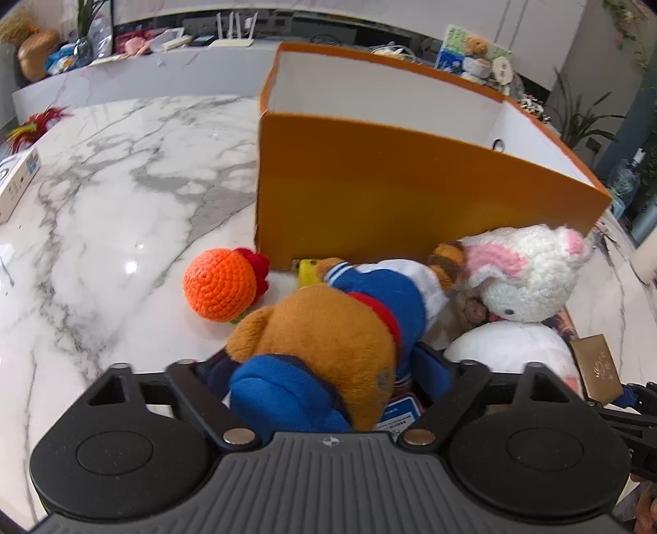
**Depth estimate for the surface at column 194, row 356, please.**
159 mm

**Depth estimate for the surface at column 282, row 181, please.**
147 mm

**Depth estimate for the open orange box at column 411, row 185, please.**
154 mm

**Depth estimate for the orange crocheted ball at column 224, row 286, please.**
148 mm

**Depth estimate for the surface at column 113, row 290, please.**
172 mm

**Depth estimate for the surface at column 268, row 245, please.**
184 mm

